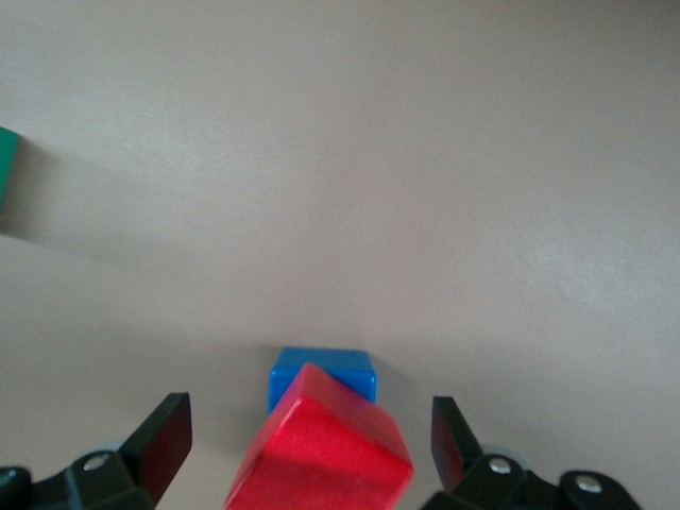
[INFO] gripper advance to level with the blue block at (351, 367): 0.04 metres.
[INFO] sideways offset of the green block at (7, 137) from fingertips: Left 0.17 metres.
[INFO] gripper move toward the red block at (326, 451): Right 0.01 metres, down 0.00 metres and back 0.03 metres.
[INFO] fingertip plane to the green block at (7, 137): 0.07 metres.
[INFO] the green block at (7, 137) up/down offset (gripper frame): Up 0.12 metres.
